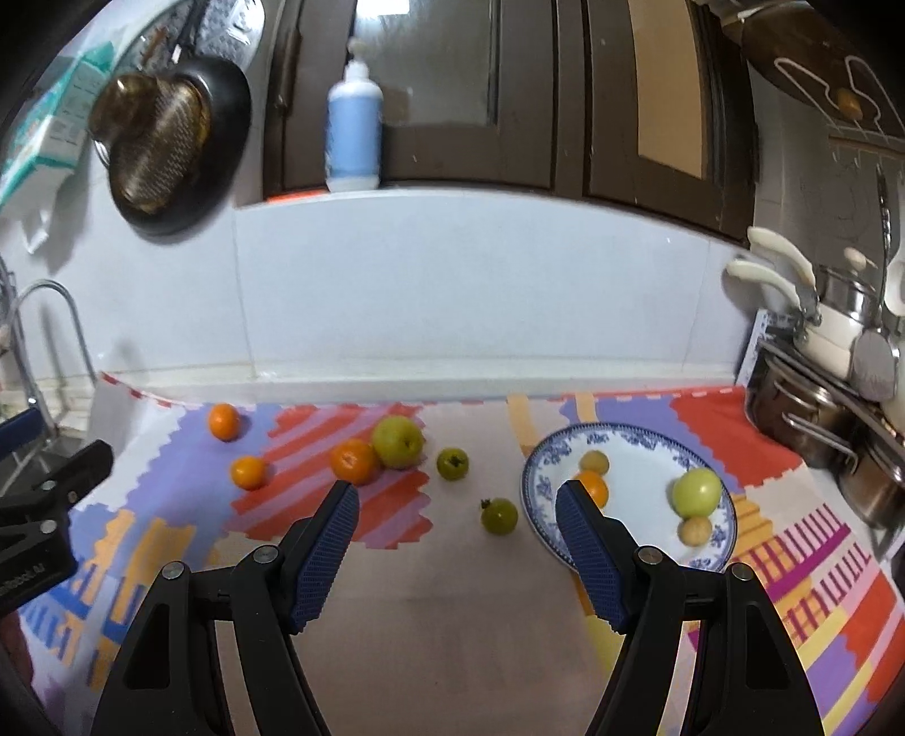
Which way should the blue-and-white plate @ 644,438 slide to get closer to the centre of the photo, left or right? Answer in JSON.
Answer: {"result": "left"}
Hit the blue-and-white plate @ 644,438 from its right side, as seen in the image: would it move toward the picture's middle? Answer in JSON.
Answer: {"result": "yes"}
